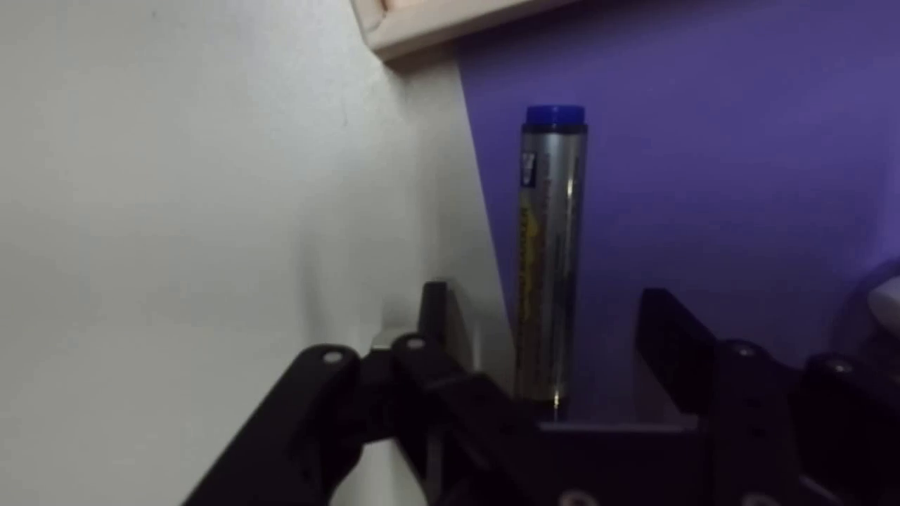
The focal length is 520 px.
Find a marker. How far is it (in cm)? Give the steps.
Pixel: (552, 267)
Edge pixels: (541, 402), (555, 106)
Span in pixels = sqrt((555 - 541)^2 + (402 - 106)^2) = 296 px
Physical span: about 8.9 cm
Depth = focal length * physical span / span in pixels = 520 * 8.9 / 296 = 15.6 cm
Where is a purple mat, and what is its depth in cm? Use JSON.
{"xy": [703, 154], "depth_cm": 16.3}
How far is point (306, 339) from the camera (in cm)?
17.7
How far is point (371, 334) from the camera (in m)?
0.18
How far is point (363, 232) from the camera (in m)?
0.17
